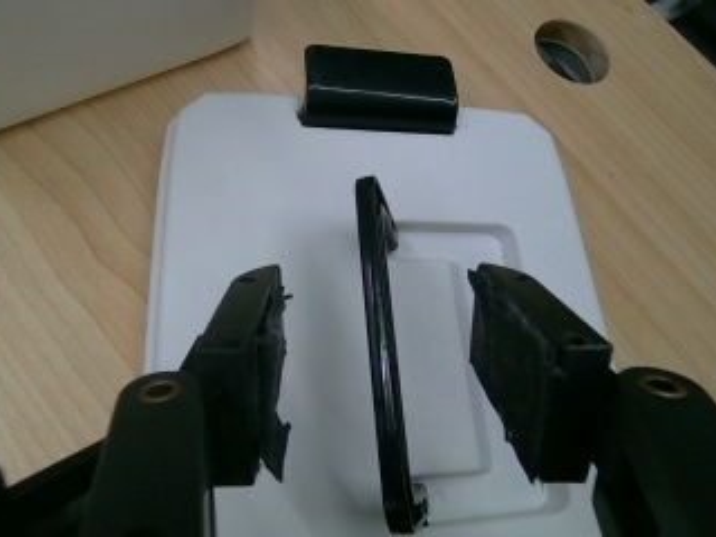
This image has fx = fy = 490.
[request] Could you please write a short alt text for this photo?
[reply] Two black gripper jaws are open on either side of a thin black handle on a white lid, which rests on a wooden surface.
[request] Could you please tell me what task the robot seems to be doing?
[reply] Grasping a lid by its handle
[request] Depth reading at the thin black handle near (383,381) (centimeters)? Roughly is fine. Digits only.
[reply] 14
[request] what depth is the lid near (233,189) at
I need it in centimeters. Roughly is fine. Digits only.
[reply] 19
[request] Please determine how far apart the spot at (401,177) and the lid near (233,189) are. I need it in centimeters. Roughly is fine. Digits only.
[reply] 7
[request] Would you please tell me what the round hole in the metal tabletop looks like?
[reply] The tabletop looks wooden, not metal; its hole is round and dark-edged.
